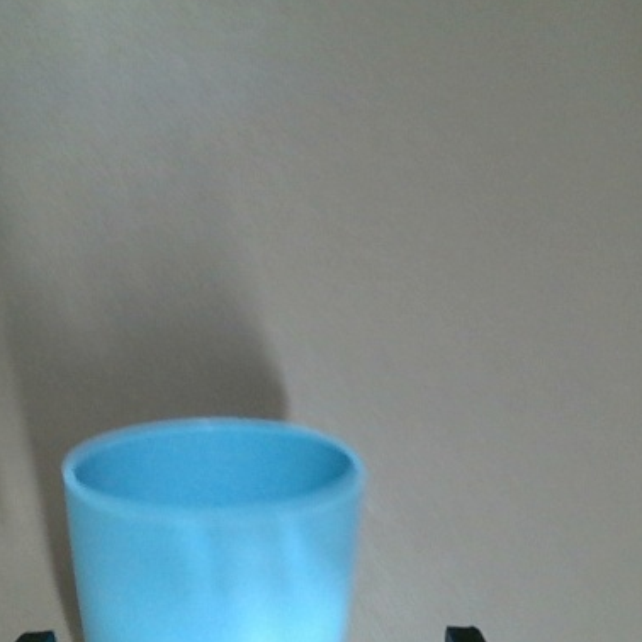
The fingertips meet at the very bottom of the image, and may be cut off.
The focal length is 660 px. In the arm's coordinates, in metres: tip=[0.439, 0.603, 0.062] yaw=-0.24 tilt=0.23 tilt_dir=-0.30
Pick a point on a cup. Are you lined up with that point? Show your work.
Cup: at (211, 586)
Spot straight below the gripper: (253, 641)
Gap right in the picture ≈ -0.010 m
Gap up in the picture ≈ 0.017 m
Picture right, in the arm's axes = (cos(yaw), sin(yaw)) = (cos(-0.24), sin(-0.24)) = (0.971, -0.238)
Picture up, in the arm's axes = (-sin(yaw), cos(yaw)) = (0.238, 0.971)
Move = gap right · picture right + gap up · picture up = -0.010 · (0.971, -0.238) + 0.017 · (0.238, 0.971) = (-0.006, 0.019) m
Goal = tip + move = (0.439, 0.603) + (-0.006, 0.019) = (0.433, 0.622) m
Length of the move = √((-0.006)² + 0.019²) = 0.01992 m
Lined up (within 0.02 m)? 0.01992 < 0.02, so yes
